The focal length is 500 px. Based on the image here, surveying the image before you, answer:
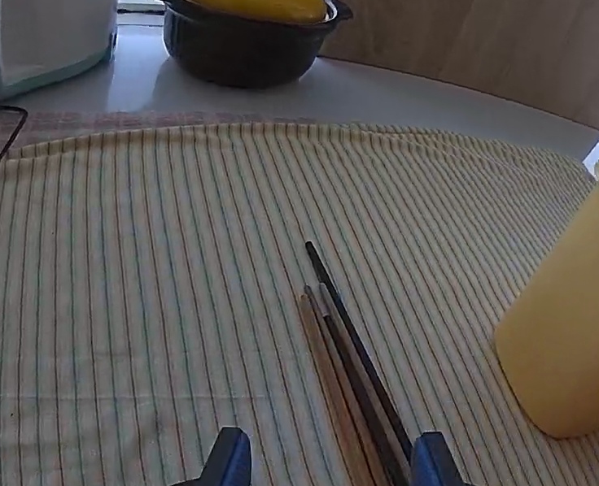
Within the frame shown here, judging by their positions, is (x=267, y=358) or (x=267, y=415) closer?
(x=267, y=415)

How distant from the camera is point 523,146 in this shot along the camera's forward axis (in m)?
0.51

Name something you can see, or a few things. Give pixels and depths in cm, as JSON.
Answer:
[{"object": "striped cloth", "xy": [41, 309], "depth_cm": 23.0}]

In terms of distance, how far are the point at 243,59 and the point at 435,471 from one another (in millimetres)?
390

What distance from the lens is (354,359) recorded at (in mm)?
260

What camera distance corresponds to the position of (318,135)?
15.90 inches

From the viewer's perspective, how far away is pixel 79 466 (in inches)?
7.18

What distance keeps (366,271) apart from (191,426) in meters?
0.15

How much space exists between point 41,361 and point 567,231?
27.4 cm

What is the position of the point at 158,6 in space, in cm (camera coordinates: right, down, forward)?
(-16.2, -27.6, 51.9)

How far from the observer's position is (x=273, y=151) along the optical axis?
1.226 ft

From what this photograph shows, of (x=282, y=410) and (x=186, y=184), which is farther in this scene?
(x=186, y=184)

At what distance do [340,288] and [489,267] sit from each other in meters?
0.13

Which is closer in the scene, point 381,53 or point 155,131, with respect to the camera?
point 155,131

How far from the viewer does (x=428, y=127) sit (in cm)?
49.5

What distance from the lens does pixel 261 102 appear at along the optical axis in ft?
1.42

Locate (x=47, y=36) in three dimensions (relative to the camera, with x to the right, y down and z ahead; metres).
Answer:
(-0.194, -0.167, 0.333)

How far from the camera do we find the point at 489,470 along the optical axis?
9.10 inches
